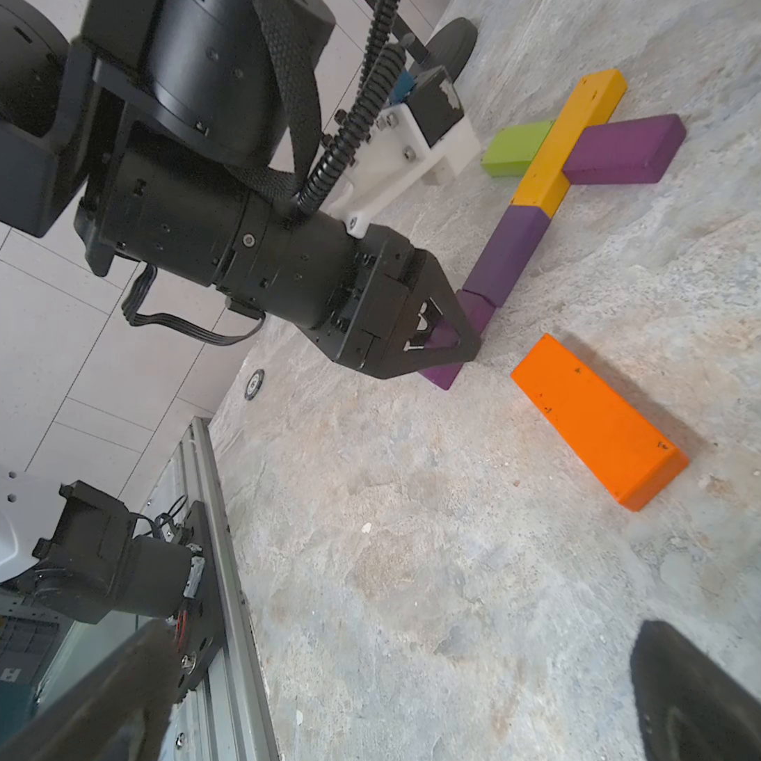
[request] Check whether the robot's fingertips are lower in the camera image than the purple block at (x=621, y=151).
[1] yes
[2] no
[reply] [1] yes
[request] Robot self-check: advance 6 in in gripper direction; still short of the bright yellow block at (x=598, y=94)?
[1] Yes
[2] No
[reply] [1] Yes
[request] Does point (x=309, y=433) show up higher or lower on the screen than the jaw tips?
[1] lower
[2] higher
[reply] [2] higher
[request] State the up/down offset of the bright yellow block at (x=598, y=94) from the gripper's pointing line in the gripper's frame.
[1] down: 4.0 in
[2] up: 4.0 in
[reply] [2] up: 4.0 in
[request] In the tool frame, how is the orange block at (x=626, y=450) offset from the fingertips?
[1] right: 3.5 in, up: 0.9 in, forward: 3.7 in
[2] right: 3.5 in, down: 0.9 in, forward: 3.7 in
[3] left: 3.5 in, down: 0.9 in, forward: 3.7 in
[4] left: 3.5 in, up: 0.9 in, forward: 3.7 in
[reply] [2] right: 3.5 in, down: 0.9 in, forward: 3.7 in
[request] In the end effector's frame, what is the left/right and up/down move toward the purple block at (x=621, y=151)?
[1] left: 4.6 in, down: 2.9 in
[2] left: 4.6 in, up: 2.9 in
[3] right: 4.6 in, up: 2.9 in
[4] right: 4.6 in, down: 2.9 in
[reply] [3] right: 4.6 in, up: 2.9 in
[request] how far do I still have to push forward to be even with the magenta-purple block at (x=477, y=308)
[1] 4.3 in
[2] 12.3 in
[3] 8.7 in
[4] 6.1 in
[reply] [3] 8.7 in
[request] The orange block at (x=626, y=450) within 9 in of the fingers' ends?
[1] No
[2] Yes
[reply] [2] Yes
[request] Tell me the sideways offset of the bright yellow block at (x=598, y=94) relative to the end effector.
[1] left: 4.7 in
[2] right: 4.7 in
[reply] [2] right: 4.7 in
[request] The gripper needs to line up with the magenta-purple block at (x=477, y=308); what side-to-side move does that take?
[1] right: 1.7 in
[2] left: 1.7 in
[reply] [1] right: 1.7 in
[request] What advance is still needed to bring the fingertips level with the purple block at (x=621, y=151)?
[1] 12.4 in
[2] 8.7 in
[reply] [2] 8.7 in
